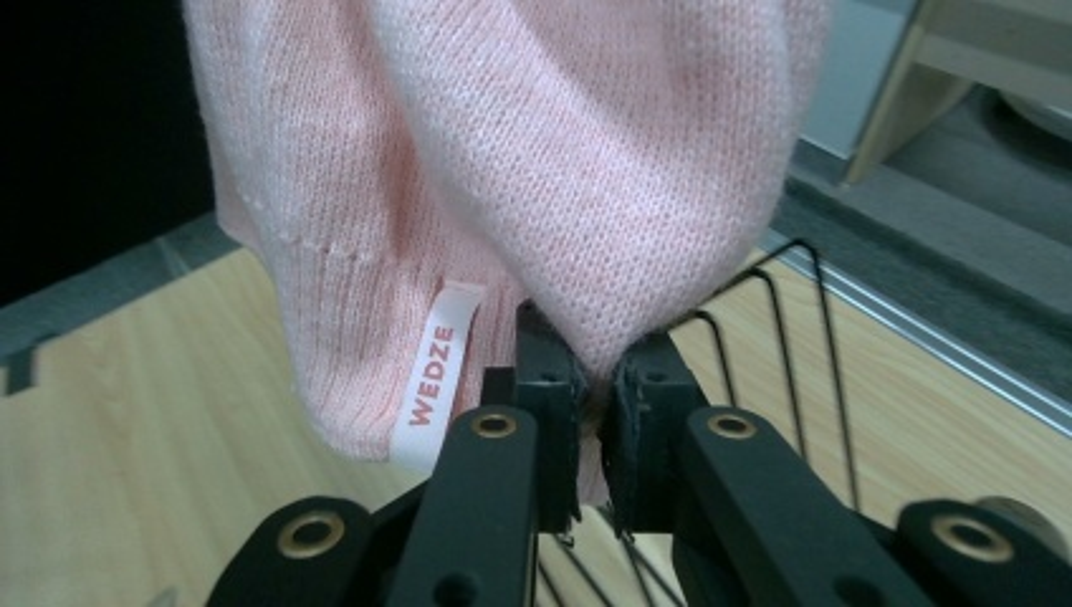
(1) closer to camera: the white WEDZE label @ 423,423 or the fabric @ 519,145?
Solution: the fabric
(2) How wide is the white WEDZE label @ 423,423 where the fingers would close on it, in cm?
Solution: 1.0 cm
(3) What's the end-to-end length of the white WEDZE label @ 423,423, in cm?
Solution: 4.1 cm
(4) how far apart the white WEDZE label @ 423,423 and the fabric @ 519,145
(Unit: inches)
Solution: 2.4 in
